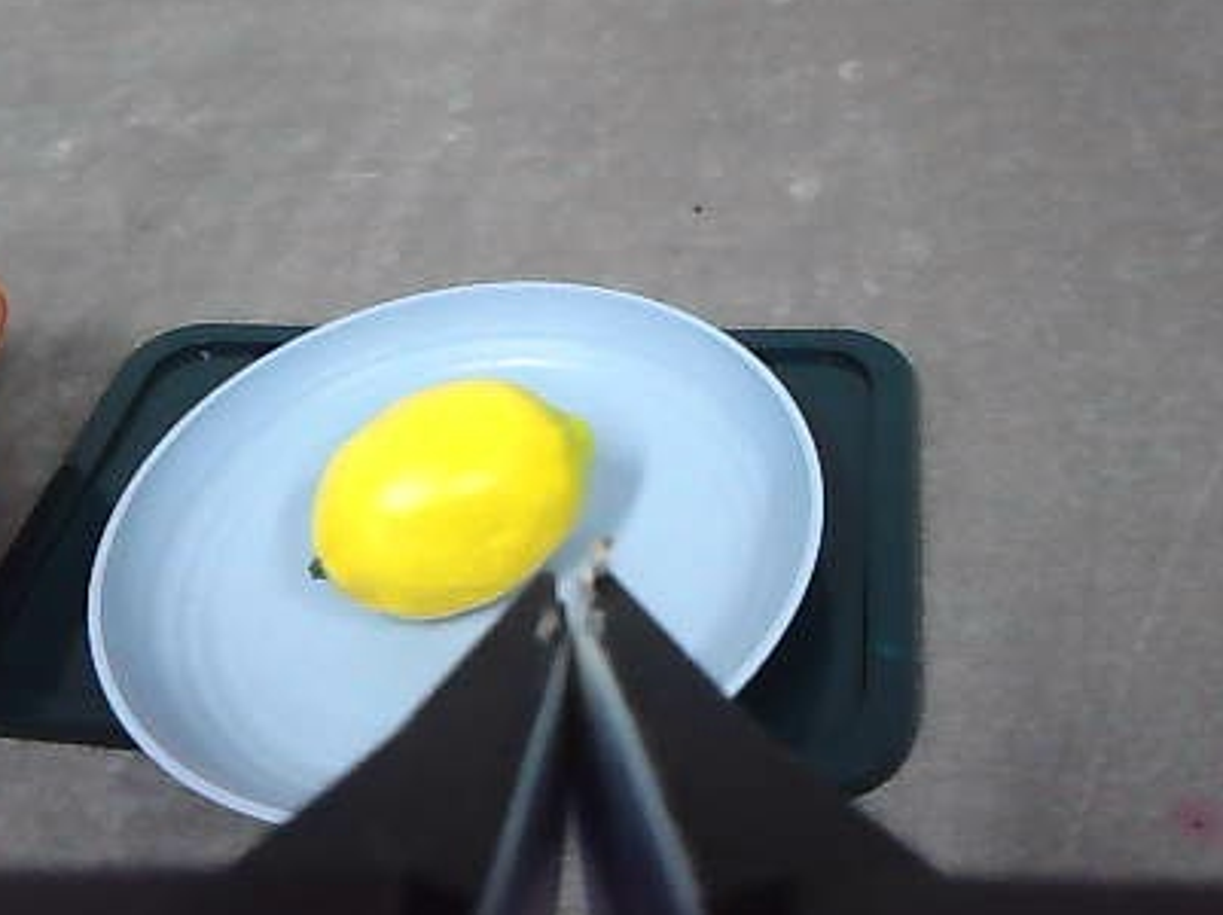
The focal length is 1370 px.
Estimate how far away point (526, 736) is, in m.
0.096
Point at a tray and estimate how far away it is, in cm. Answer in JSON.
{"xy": [834, 690], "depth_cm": 34.5}
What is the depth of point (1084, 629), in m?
0.353
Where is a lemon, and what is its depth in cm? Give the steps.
Location: (455, 492)
Endpoints: (392, 611), (507, 382)
Size in pixels = sqrt((507 - 392)^2 + (611 - 382)^2) = 256 px
Actual size: about 6.6 cm
Depth = focal length * actual size / size in pixels = 1370 * 6.6 / 256 = 35.3 cm
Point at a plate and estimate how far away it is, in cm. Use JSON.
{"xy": [245, 669], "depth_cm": 36.7}
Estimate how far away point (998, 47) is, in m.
0.568
